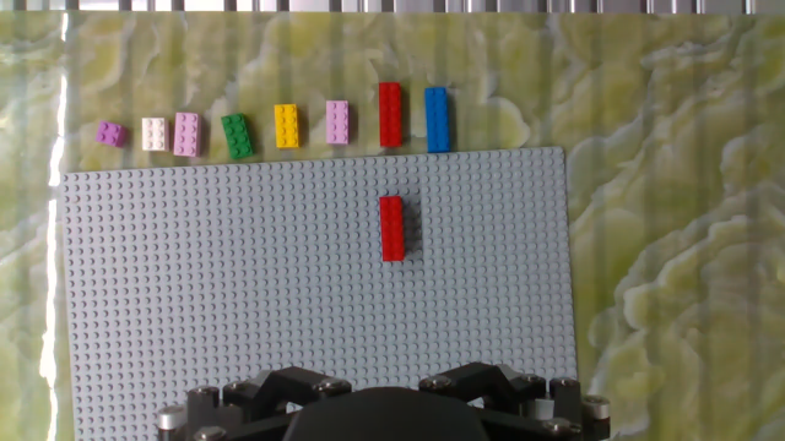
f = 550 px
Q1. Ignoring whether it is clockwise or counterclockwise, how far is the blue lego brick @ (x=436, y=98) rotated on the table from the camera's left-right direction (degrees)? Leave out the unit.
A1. 87

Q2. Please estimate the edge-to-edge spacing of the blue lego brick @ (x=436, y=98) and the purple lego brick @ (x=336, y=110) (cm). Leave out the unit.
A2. 6

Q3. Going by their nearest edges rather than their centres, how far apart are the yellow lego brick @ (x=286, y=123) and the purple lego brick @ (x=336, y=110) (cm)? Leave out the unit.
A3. 2

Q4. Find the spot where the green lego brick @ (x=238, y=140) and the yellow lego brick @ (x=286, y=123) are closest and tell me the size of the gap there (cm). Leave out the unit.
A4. 2

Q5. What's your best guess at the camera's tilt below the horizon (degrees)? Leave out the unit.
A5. 89

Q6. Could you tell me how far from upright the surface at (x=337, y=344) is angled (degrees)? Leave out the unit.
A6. 87

